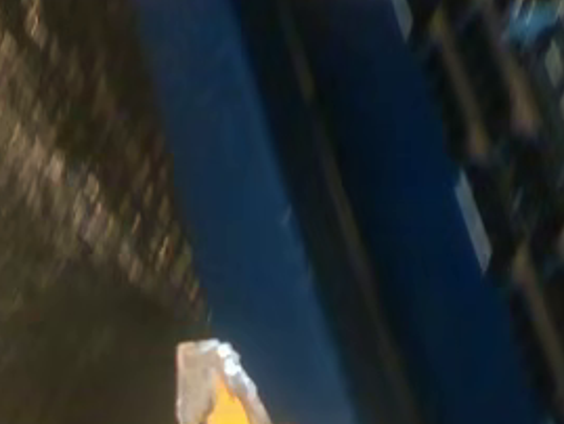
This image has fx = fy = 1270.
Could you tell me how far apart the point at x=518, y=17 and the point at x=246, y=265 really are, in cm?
20.3 cm.

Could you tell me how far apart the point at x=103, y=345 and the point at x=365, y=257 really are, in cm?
15.4 cm.

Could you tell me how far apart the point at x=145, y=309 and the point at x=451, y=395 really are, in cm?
16.5 cm.

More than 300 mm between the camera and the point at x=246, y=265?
Yes.

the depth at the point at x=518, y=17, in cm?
48.6 cm.

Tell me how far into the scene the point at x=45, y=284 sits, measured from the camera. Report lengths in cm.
52.8 cm.

